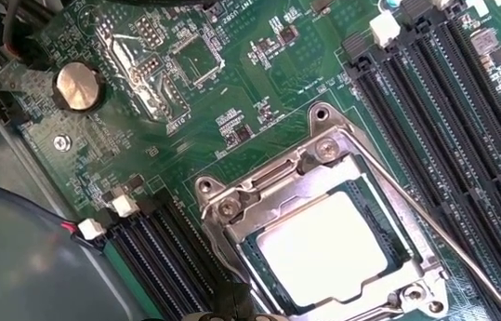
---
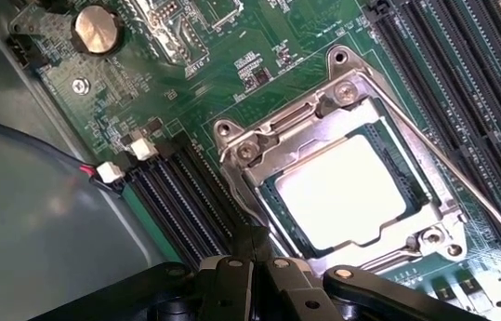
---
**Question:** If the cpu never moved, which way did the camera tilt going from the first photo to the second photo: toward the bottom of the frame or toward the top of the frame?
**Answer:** Toward the bottom of the frame.

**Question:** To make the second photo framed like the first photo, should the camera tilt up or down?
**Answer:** Up.

